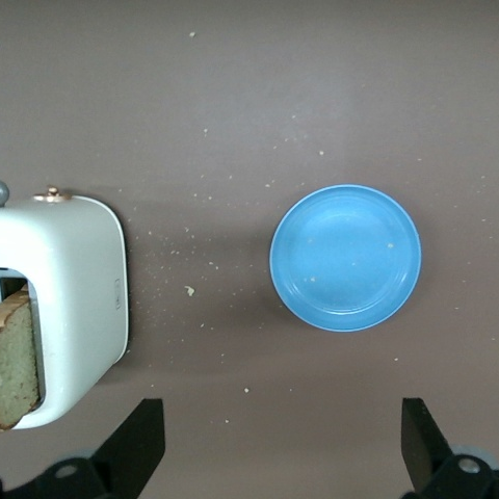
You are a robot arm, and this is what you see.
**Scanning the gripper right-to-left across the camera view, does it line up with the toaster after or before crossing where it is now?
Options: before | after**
after

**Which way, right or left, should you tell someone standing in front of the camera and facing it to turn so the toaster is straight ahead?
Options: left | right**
right

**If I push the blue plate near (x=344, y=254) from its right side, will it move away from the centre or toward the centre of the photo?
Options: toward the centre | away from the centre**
toward the centre

